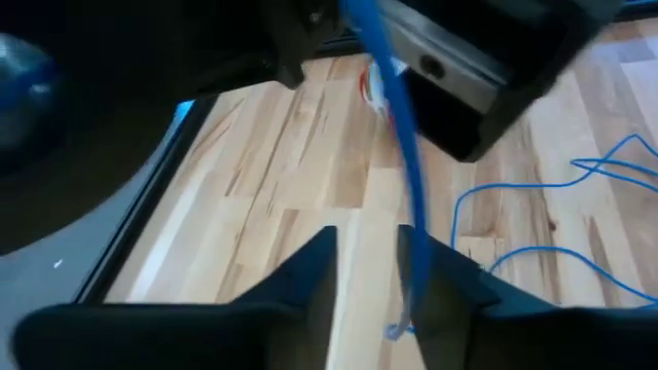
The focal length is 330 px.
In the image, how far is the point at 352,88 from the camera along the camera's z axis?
1.511ft

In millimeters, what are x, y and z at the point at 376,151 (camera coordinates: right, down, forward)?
(51, -42, 381)

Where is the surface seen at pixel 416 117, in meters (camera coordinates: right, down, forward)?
(0.024, -0.020, 0.095)

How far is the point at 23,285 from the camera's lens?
1548 mm

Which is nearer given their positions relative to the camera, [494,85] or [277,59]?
[494,85]

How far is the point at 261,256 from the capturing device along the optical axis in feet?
1.114

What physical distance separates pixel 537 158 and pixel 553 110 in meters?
0.070

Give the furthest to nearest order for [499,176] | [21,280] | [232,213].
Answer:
[21,280] > [232,213] > [499,176]

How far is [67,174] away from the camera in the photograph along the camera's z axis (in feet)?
0.216

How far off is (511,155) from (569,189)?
5.9cm

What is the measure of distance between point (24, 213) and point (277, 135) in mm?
389

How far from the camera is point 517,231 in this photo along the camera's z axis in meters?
0.285

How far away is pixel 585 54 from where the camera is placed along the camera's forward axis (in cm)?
38.2

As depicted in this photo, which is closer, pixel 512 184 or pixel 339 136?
pixel 512 184

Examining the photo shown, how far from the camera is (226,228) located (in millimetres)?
373

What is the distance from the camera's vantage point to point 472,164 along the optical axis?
0.336 m

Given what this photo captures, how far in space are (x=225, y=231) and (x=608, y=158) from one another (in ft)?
1.265

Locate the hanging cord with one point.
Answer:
(414, 185)
